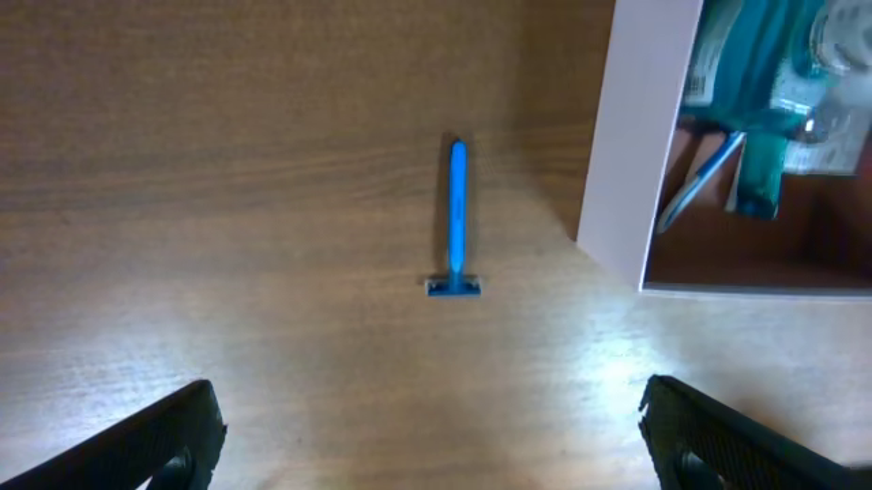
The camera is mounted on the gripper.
Tell me whether the box at (x=795, y=256) is left or right of the end effector. Use a full sentence.
The box at (x=795, y=256) lies to the gripper's right.
Along the approach direction, how far must the gripper still advance to reach the box at (x=795, y=256) (m)? Use a full sentence.
For the fingertips to be even with the box at (x=795, y=256), the arm must advance 0.245 m.
